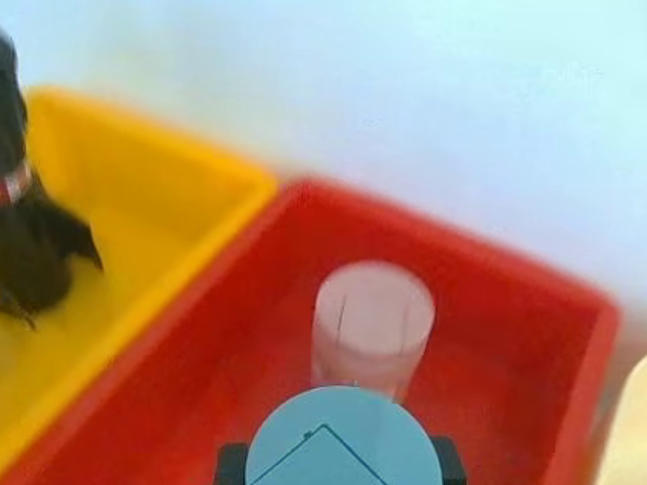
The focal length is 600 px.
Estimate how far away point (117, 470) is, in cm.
26.6
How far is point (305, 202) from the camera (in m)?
0.327
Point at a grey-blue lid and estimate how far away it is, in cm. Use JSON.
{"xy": [341, 484], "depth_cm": 14.0}
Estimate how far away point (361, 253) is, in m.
0.332
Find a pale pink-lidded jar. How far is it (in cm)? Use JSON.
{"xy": [373, 323], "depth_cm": 24.9}
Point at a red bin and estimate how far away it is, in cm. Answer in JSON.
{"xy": [523, 375], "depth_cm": 33.0}
